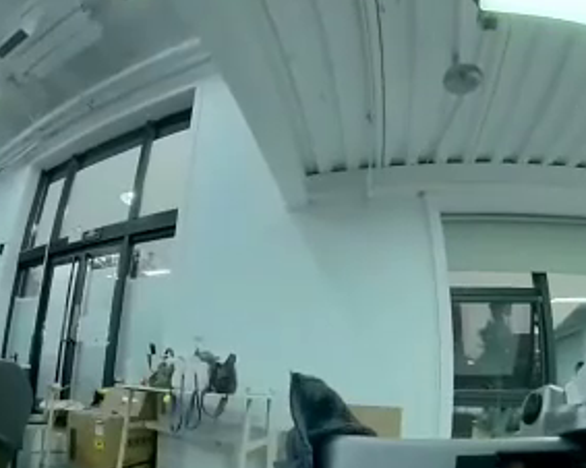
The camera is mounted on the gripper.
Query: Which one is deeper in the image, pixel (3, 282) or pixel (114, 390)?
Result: Pixel (3, 282)
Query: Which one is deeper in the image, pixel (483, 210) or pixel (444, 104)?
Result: Pixel (483, 210)
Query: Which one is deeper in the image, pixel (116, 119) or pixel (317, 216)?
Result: Pixel (116, 119)
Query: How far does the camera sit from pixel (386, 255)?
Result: 262 centimeters
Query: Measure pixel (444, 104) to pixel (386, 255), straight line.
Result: 119 centimeters
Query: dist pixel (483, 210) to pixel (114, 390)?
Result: 366 centimeters
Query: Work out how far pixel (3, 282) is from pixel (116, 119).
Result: 320 centimeters
